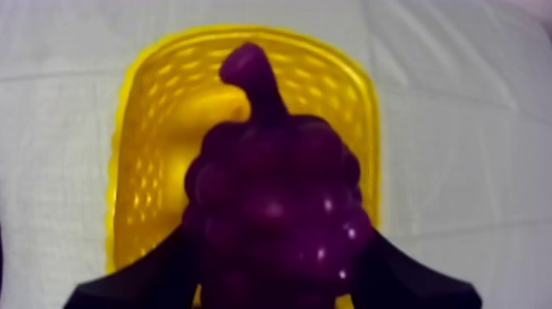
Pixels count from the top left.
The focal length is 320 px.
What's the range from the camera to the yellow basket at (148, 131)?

Approx. 221 millimetres.

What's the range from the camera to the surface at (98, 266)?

Approx. 257 millimetres.

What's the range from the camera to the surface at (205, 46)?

Approx. 214 millimetres.

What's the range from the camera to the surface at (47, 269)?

Approx. 244 millimetres.

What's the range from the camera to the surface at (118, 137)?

Approx. 174 millimetres.

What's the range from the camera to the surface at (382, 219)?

Approx. 318 millimetres.

